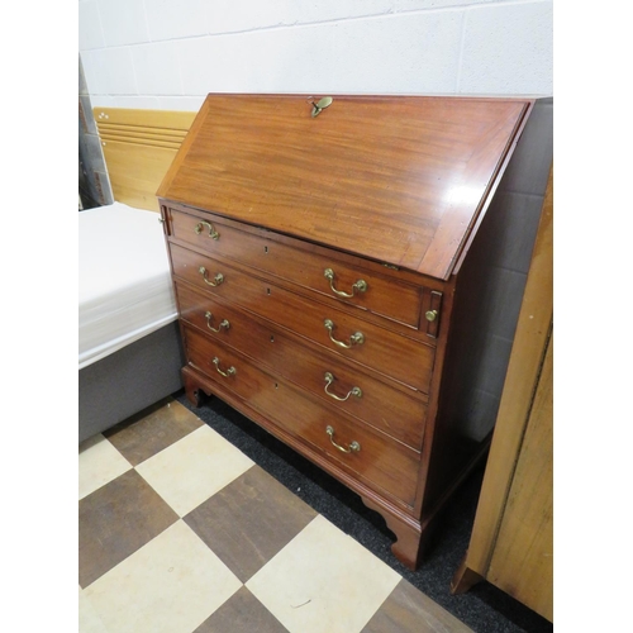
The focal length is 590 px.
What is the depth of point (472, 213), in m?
1.157
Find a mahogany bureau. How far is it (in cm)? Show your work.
Position in the image: (339, 277)
Edges: (305, 95), (404, 562)
Size in the image = √((404 - 305)² + (562 - 95)²) = 477 px
Physical size ≈ 115.1 cm
Depth = focal length × physical size / size in the image = 590 × 115.1 / 477 = 142.4 cm
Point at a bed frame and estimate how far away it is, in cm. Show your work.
Position in the image: (160, 348)
Edges: (122, 419), (144, 110)
Size in the image = √((144 - 122)² + (419 - 110)²) = 310 px
Physical size ≈ 111.6 cm
Depth = focal length × physical size / size in the image = 590 × 111.6 / 310 = 212.4 cm
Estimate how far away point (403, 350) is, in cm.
128.0
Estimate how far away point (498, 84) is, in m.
1.427
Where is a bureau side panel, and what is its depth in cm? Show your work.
Position in the image: (489, 308)
Edges: (432, 505), (546, 99)
Size in the image = √((546 - 432)² + (505 - 99)²) = 422 px
Physical size ≈ 103.3 cm
Depth = focal length × physical size / size in the image = 590 × 103.3 / 422 = 144.4 cm
